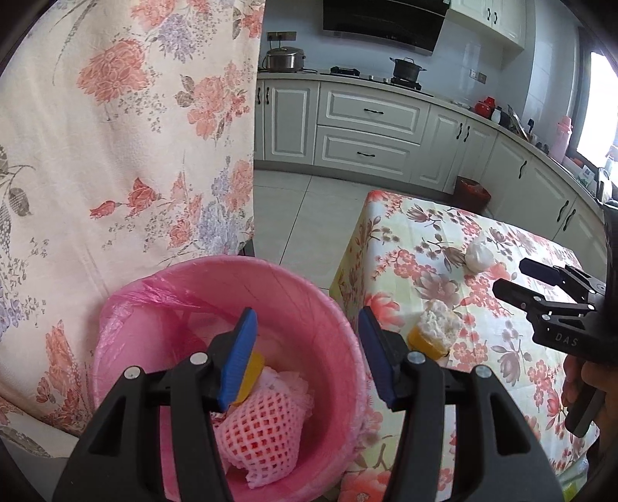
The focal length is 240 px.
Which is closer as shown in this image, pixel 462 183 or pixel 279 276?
pixel 279 276

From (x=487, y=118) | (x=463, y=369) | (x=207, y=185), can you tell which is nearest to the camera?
(x=463, y=369)

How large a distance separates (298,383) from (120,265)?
261mm

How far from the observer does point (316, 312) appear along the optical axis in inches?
8.44

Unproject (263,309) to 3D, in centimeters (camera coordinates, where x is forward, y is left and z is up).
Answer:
(27.7, 5.2, -6.6)

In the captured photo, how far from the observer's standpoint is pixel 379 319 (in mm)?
273

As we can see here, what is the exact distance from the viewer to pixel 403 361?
2.92 inches

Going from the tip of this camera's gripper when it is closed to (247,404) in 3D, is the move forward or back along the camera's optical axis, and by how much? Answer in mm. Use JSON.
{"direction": "forward", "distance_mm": 59}

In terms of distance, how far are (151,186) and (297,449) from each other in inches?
13.09

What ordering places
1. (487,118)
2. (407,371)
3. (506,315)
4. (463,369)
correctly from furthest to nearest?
(487,118) > (506,315) > (463,369) > (407,371)

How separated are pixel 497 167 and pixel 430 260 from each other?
1549mm

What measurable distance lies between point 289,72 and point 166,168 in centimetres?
155.7

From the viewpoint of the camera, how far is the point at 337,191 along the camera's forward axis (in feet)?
5.337

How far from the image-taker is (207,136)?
34.1 centimetres

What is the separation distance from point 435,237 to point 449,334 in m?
0.214

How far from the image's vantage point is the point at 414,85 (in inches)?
49.43

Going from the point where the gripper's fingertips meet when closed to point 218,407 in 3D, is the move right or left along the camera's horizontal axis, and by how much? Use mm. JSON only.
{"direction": "left", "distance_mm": 29}

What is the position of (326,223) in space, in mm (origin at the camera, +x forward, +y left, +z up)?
(1380, -111, 183)

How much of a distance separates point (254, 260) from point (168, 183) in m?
0.164

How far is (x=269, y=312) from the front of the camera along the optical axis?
0.919 ft

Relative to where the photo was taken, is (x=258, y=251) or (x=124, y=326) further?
(x=258, y=251)

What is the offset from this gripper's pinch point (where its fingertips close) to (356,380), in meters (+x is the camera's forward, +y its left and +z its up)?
(0.023, -0.036, -0.057)

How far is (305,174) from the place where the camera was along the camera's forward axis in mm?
1772

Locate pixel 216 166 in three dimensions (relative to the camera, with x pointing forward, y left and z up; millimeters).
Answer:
(398, 168, 163)

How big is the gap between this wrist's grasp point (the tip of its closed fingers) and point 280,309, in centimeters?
14.0

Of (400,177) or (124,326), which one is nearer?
(124,326)

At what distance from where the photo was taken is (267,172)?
5.850 feet
